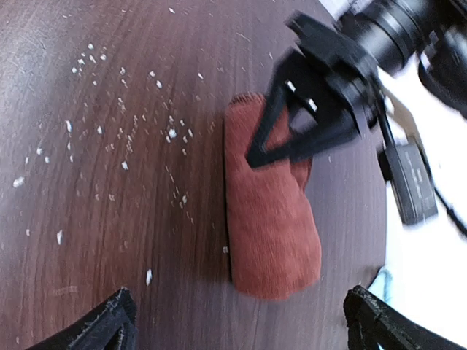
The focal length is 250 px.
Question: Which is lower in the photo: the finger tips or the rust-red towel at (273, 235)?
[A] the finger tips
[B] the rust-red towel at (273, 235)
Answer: A

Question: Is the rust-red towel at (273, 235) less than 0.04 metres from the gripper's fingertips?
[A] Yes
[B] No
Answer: B

